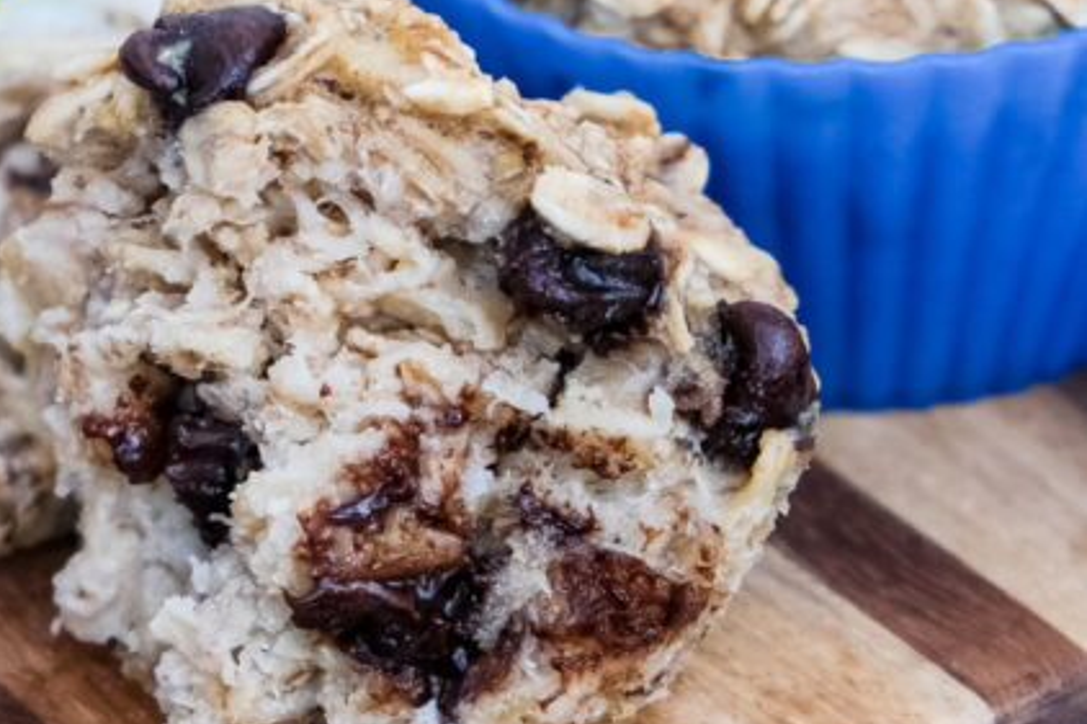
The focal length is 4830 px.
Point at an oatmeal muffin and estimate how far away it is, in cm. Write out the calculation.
Position in the image: (390, 380)
Edges: (127, 39), (634, 712)
Size in pixels = sqrt((634 - 127)^2 + (712 - 39)^2) = 843 px
Physical size: about 5.6 cm
Depth = focal length * physical size / size in pixels = 4830 * 5.6 / 843 = 32.1 cm
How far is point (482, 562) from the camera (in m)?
0.322
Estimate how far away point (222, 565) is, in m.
0.324
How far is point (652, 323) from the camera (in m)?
0.320
